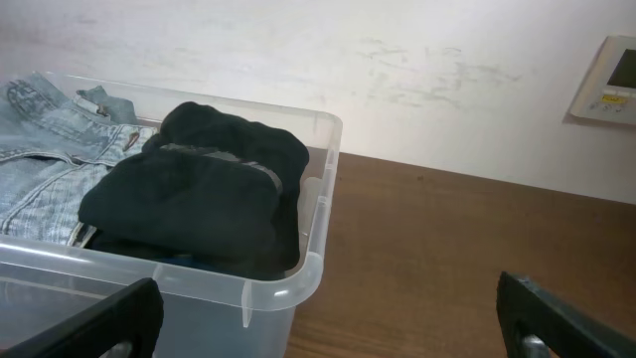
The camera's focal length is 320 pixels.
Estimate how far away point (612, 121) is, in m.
0.542
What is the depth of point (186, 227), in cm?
18.2
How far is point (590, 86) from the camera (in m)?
0.518
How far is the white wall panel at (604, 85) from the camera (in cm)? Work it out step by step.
Physical size ≈ 13.2 cm
Endpoints: (601, 120), (610, 36)
Size in pixels = √((610 - 601)² + (120 - 36)²) = 84 px
Depth = focal length · physical size / size in pixels = 320 · 13.2 / 84 = 50.3 cm
